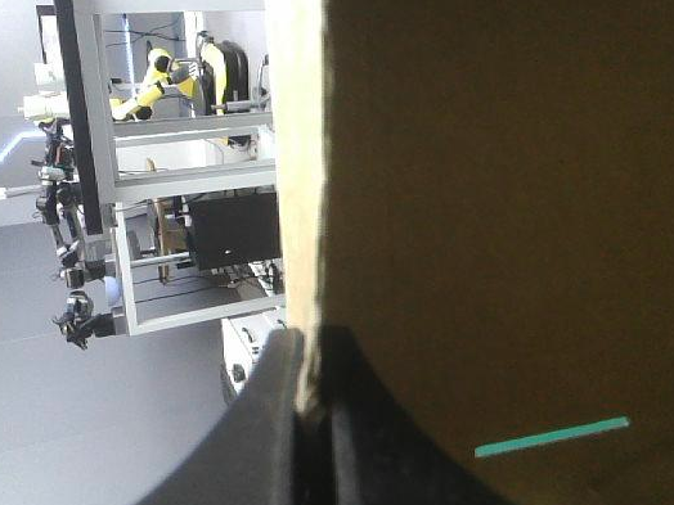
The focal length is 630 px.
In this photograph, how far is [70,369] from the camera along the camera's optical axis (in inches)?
61.99

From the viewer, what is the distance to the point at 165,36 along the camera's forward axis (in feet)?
7.445

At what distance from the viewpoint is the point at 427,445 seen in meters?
0.080

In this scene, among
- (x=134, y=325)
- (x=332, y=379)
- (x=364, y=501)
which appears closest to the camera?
(x=364, y=501)

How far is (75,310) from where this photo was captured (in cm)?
122.2

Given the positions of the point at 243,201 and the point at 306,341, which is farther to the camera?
the point at 243,201

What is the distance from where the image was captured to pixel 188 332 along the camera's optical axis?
1750 mm

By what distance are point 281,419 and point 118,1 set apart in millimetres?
1224

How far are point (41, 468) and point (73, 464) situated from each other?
0.204 ft

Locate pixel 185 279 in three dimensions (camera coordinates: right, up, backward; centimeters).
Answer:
(-34.5, -6.2, -144.5)

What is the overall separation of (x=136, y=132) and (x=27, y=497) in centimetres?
78.3

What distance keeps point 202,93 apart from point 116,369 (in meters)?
0.893

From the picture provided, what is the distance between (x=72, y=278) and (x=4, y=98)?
1395 mm

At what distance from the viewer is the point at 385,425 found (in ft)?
0.276

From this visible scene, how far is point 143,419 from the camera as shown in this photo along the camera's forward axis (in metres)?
1.480

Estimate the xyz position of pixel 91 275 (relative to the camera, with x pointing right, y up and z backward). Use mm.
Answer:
(-479, -45, -1234)

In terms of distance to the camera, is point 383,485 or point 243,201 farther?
point 243,201

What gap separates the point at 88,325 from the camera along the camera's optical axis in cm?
121.9

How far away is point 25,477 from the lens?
1312 millimetres

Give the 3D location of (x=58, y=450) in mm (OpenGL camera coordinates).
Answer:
(-593, -421, -1375)

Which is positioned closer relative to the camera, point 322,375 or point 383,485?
point 383,485

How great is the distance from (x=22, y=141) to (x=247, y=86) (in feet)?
3.001

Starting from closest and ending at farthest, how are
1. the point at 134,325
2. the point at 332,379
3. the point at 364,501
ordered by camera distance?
the point at 364,501, the point at 332,379, the point at 134,325
